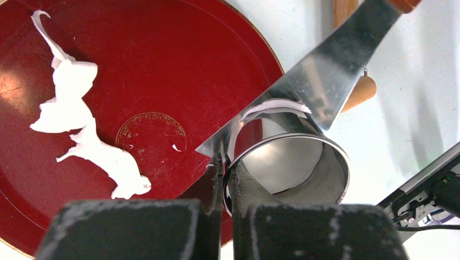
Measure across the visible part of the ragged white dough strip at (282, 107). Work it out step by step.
Actual span ≈ 3.5 cm
Edge pixels: (246, 110), (307, 106)
Apparent span = √((307 - 246)² + (110 - 106)²) = 61 px
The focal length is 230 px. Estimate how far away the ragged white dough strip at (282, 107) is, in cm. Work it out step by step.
Distance from the camera = focal length · actual span / apparent span = 230 · 3.5 / 61 = 13.2 cm
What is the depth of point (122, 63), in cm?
21.0
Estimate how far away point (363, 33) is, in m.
0.119
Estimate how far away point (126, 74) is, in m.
0.215
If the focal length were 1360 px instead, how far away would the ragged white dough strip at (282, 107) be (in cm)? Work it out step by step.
Distance from the camera = focal length · actual span / apparent span = 1360 · 3.5 / 61 = 78.0 cm
